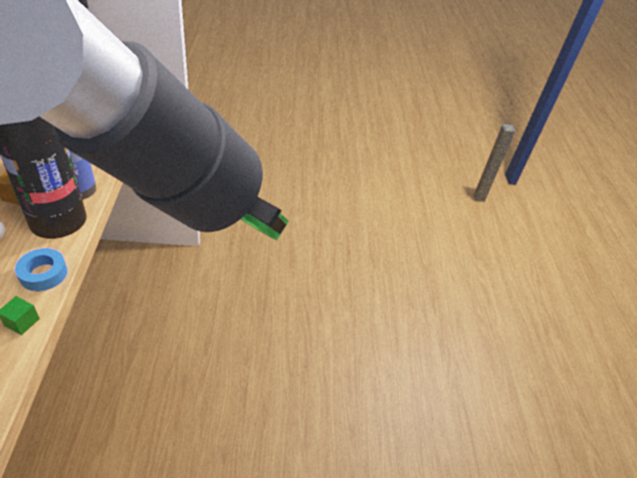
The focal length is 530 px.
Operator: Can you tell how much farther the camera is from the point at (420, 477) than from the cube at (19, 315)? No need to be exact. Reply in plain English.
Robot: Compared with the cube at (19, 315), the point at (420, 477) is farther from the lens by 2ft.
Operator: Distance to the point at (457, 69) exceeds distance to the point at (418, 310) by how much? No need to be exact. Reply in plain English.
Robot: The depth gap between the point at (418, 310) and the farther point at (457, 69) is 4ft.
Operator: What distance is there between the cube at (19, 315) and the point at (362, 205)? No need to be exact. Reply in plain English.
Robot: A string stretched from the cube at (19, 315) to the point at (362, 205) would measure 5ft.
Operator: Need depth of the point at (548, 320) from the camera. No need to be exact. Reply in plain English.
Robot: From where the picture was taken, the point at (548, 320) is about 5ft away.
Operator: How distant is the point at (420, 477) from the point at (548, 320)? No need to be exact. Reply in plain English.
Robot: The estimated distance from the point at (420, 477) to the point at (548, 320) is 2ft.
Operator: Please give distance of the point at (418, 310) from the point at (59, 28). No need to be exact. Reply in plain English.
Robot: The point at (418, 310) and the point at (59, 28) are 5ft apart.
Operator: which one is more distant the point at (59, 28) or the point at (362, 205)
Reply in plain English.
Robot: Comparing the point at (362, 205) and the point at (59, 28), the more distant object is the point at (362, 205).
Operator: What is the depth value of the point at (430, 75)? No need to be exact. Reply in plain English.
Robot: The estimated depth of the point at (430, 75) from the camera is 9ft.
